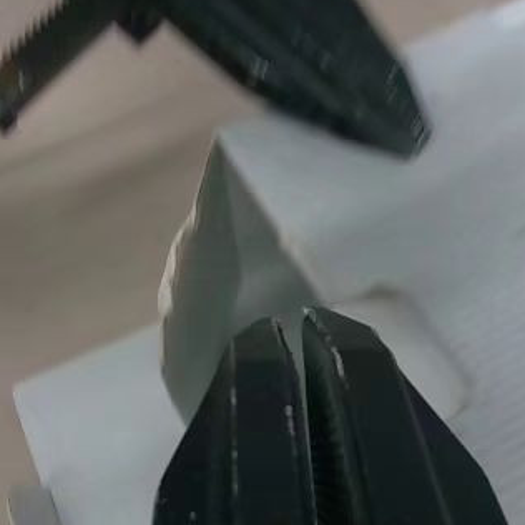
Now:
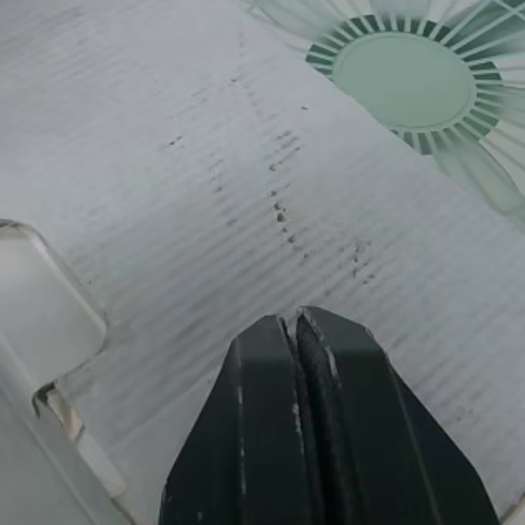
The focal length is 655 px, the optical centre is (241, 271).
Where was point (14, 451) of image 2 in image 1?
hidden
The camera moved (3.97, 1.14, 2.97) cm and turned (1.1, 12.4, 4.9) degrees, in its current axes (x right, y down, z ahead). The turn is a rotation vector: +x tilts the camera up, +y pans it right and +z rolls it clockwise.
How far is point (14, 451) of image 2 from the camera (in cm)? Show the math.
Match in image 1: hidden, so can't triangulate
Estimated depth ≈ 17.3 cm
